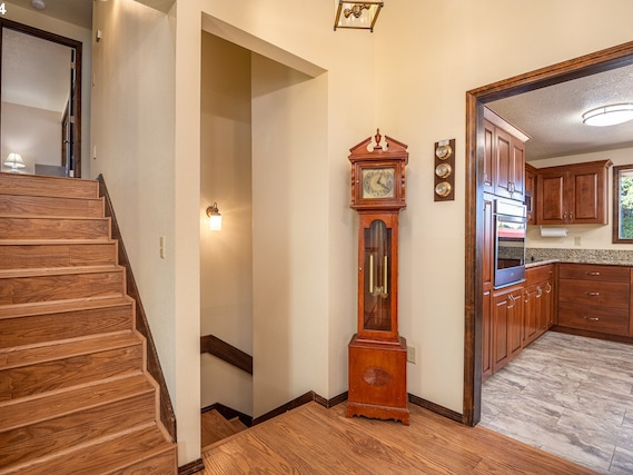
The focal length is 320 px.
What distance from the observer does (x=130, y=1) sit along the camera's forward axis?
2.51 m

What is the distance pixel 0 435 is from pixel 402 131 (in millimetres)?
2971

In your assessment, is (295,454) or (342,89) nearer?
(295,454)

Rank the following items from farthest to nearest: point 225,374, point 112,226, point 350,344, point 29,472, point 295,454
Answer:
point 225,374 > point 112,226 > point 350,344 > point 295,454 > point 29,472

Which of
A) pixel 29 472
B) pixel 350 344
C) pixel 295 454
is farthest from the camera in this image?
pixel 350 344

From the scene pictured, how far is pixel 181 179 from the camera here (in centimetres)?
173

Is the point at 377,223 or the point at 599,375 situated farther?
the point at 599,375

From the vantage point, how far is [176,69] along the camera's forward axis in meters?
1.72

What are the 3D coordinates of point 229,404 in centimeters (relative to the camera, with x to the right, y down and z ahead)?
(-103, 198, 383)

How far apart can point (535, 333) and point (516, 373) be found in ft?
3.62

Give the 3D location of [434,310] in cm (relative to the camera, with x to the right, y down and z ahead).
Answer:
(87, 54, 240)

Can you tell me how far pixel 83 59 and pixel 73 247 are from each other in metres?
3.40

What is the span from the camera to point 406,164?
245 centimetres

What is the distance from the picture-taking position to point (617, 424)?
233 cm

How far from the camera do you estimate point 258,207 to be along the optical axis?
306 centimetres

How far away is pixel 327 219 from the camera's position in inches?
95.6

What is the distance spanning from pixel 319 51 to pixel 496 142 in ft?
6.08

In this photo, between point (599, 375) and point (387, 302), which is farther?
point (599, 375)

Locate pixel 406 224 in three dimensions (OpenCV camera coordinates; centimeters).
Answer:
(70, -10, 253)

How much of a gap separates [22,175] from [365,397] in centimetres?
336

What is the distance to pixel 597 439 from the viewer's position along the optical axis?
214 centimetres

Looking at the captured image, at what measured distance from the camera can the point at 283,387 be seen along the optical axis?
9.36 ft

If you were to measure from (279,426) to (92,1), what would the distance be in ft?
16.9
